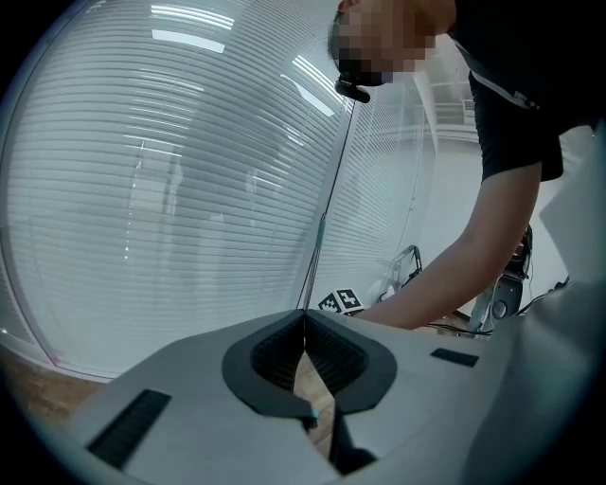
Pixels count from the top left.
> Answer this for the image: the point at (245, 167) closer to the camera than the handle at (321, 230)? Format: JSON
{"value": true}
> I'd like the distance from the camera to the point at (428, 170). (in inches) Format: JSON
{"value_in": 52.4}
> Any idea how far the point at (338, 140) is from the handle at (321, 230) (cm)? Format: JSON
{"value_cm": 33.2}
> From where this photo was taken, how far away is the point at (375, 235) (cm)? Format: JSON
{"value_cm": 79.4}
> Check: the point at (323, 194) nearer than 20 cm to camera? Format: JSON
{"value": false}
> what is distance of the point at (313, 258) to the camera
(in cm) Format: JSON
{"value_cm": 52.9}
